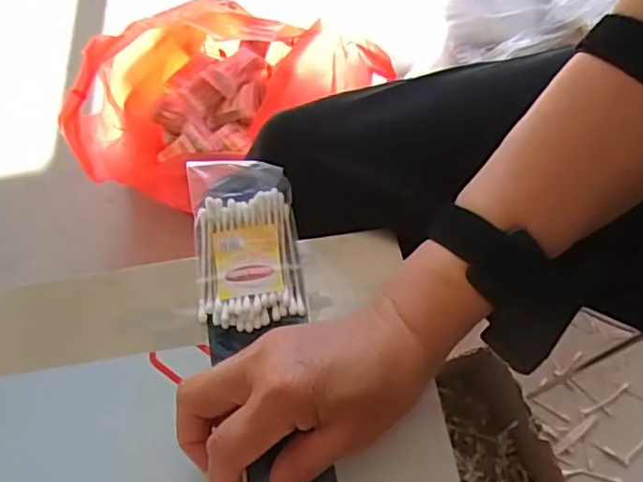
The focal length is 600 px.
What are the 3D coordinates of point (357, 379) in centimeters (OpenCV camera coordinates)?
(1.7, 6.5, 27.9)

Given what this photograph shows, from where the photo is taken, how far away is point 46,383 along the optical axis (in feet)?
1.132

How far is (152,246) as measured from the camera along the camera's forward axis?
878mm

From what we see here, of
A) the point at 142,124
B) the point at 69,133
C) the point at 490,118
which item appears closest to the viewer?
the point at 490,118

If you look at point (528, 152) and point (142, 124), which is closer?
point (528, 152)

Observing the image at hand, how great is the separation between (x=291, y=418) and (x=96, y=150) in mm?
667

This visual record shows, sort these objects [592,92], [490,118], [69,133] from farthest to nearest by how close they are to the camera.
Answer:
[69,133] → [490,118] → [592,92]

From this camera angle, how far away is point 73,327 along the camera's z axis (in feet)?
1.166

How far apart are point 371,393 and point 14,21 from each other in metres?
1.634

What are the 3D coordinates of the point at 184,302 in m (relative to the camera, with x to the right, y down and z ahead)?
(-0.083, 0.038, 0.361)

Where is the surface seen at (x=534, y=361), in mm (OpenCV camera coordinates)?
(114, 65, 324)

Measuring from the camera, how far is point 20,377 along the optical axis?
0.343 metres

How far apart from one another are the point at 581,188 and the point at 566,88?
0.048 meters

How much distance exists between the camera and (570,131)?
278mm

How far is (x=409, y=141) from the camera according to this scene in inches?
14.16

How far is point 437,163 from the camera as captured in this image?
1.175 ft

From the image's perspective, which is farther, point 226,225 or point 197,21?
point 197,21

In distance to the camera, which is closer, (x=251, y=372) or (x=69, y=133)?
(x=251, y=372)

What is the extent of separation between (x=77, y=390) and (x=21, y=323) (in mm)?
55

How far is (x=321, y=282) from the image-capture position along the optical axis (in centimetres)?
36.5

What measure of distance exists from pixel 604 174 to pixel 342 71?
0.531m

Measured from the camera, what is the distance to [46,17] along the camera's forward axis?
152.6cm

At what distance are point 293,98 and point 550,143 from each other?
60.7 cm
